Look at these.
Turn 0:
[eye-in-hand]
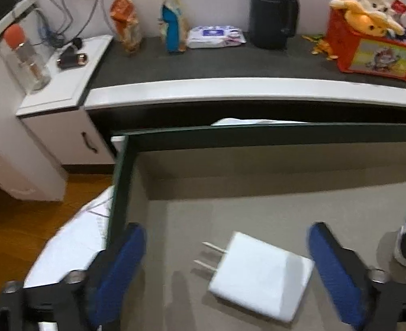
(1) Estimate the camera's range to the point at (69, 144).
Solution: 86.4 cm
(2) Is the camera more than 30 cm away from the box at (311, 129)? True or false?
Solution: False
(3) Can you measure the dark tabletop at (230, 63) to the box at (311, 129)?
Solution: 67.3 cm
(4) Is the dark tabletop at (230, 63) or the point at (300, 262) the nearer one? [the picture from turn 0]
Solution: The point at (300, 262)
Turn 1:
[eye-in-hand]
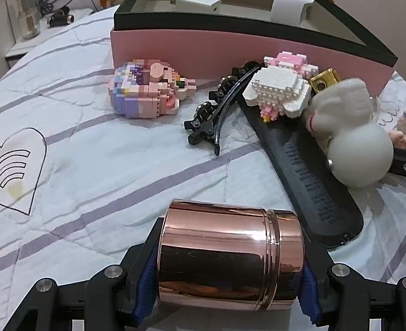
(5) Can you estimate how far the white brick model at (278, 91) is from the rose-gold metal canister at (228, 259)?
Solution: 11.4 cm
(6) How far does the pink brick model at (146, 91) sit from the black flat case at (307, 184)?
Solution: 12.1 cm
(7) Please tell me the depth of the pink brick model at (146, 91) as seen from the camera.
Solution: 15.8 cm
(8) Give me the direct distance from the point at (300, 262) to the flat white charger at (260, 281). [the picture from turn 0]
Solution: 2.5 cm
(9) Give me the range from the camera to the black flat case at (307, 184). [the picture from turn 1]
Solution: 14.5 cm
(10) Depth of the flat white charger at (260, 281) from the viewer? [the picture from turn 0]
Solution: 12.3 cm
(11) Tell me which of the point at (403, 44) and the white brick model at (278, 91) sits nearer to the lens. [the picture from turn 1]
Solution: The white brick model at (278, 91)
